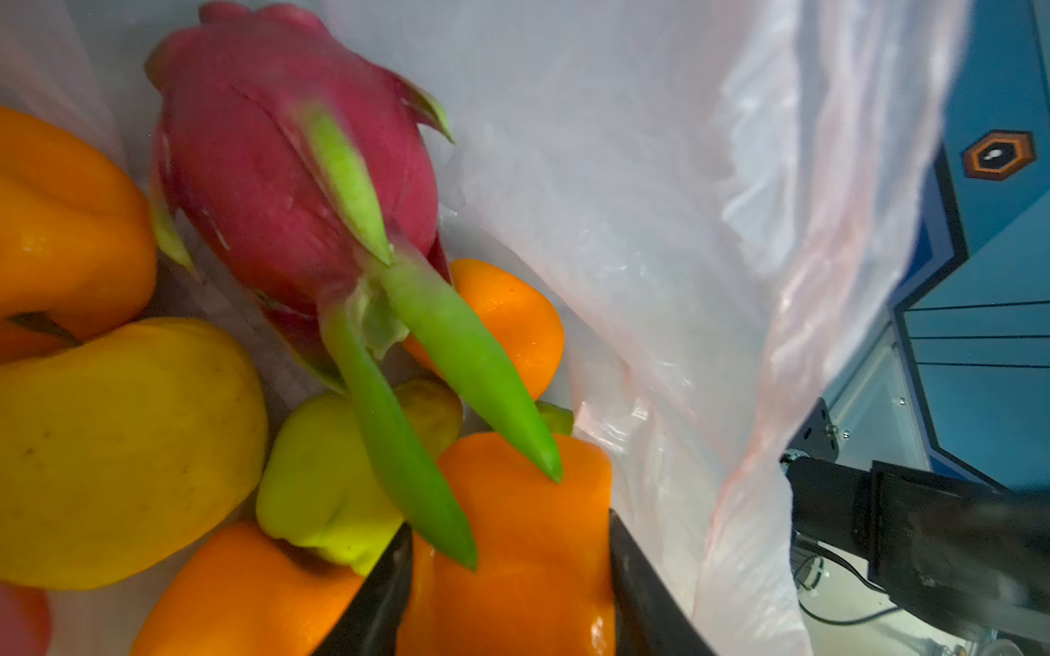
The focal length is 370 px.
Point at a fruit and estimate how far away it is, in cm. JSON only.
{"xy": [133, 438], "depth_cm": 10.0}
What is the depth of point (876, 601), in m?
0.42
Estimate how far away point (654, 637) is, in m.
0.07
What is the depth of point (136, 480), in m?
0.10
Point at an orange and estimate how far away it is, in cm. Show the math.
Position in the image: (515, 310)
Edges: (478, 260), (556, 370)
Span in pixels = sqrt((556 - 478)^2 + (370 - 260)^2) = 135 px
Real span ≈ 5.8 cm
Depth = focal length * real span / span in pixels = 370 * 5.8 / 135 = 15.9 cm
